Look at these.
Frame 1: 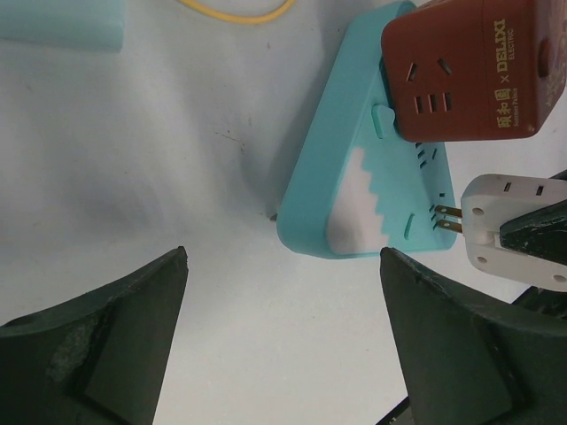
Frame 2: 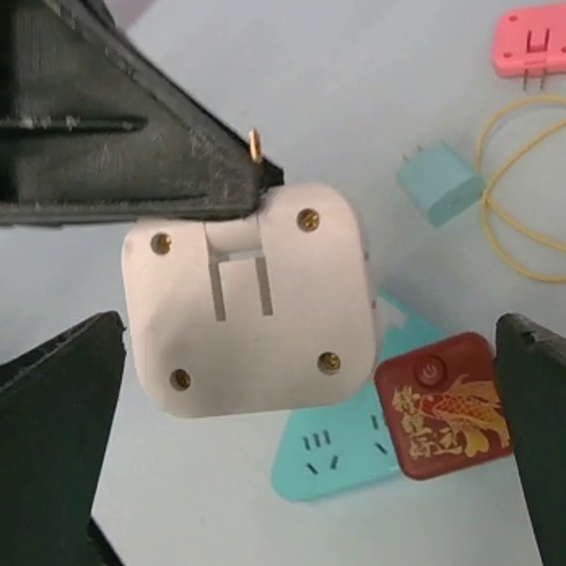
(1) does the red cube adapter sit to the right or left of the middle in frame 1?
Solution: right
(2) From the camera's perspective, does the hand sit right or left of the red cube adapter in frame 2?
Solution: left
